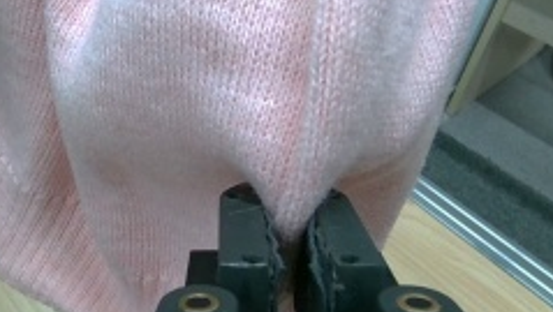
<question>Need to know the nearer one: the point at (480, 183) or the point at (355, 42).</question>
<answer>point at (355, 42)</answer>
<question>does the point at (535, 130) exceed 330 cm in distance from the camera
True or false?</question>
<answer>false</answer>
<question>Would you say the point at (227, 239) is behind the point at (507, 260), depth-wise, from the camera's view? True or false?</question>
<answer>false</answer>
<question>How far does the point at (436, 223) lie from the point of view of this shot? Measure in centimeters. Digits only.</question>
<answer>49.1</answer>
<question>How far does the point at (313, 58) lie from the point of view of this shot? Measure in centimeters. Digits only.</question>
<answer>8.7</answer>
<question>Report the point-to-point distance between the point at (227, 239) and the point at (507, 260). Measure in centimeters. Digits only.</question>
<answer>126.9</answer>
